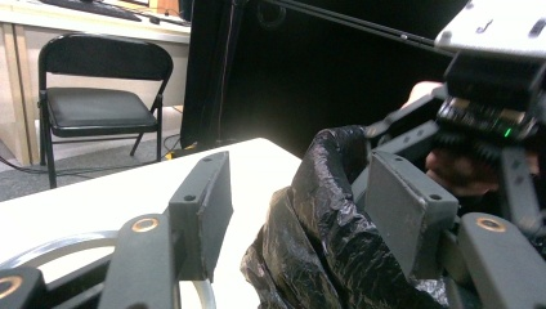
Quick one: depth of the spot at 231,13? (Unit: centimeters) 149 centimetres
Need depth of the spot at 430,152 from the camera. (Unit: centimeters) 20 centimetres
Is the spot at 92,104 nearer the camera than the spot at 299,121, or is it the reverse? the spot at 92,104
